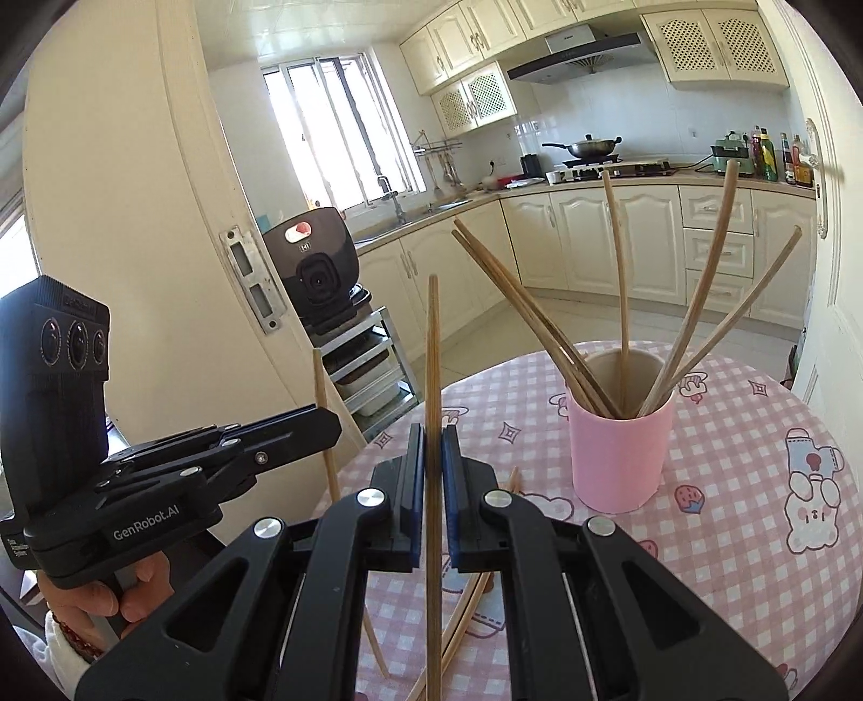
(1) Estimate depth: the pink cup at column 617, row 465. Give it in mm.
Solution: It's roughly 188 mm from the lens.
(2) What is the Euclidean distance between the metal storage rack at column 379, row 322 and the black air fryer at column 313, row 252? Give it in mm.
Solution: Just about 377 mm.
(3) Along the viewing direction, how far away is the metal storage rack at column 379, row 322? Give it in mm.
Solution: I'd estimate 1118 mm.
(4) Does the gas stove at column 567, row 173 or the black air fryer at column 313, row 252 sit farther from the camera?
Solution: Looks like the gas stove.
